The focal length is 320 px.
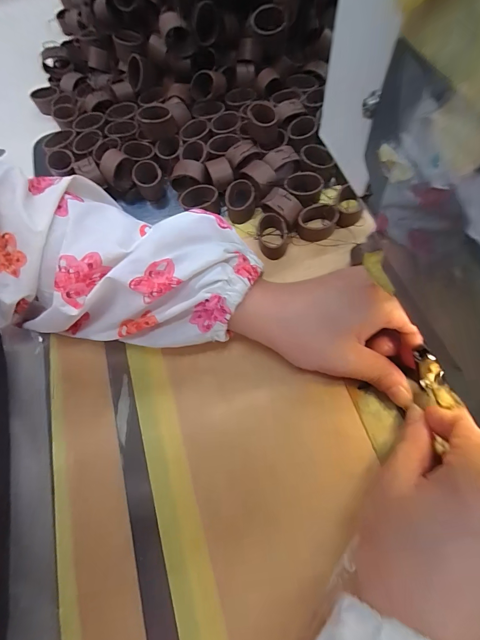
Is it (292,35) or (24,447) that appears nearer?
(24,447)

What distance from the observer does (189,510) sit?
20.2 cm

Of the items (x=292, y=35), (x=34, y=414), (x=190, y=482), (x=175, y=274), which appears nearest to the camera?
(x=175, y=274)

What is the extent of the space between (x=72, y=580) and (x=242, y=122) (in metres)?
0.357

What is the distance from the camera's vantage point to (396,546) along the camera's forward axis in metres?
0.142

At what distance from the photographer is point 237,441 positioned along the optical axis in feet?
0.697

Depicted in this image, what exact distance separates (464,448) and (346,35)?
6.93 inches

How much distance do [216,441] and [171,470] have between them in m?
0.032

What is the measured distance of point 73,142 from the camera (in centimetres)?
30.2

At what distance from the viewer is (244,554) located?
0.623ft

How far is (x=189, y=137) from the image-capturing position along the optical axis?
29.4 centimetres

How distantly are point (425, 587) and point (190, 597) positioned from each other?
0.122m

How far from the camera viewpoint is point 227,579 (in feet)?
0.613

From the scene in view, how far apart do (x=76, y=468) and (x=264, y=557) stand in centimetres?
12.5

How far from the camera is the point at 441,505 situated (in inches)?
5.29

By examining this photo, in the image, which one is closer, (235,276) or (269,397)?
(235,276)

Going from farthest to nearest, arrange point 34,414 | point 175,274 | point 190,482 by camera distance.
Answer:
point 34,414
point 190,482
point 175,274

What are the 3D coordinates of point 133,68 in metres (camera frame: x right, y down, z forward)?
(-0.105, -0.252, 0.314)

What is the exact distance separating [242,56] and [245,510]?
383 mm

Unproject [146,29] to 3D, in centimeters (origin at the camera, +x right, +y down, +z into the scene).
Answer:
(-9.0, -28.4, 30.3)

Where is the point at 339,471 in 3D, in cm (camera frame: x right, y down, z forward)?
(6.1, 9.1, 19.8)

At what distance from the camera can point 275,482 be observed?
202mm

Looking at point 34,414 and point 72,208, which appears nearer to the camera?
point 72,208
